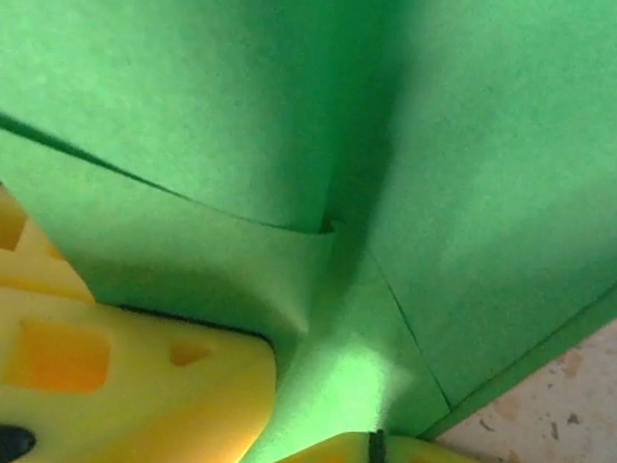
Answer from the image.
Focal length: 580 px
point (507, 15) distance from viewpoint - 60 millimetres
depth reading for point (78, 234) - 65 millimetres
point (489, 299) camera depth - 71 millimetres
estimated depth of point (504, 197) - 66 millimetres
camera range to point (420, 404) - 83 millimetres
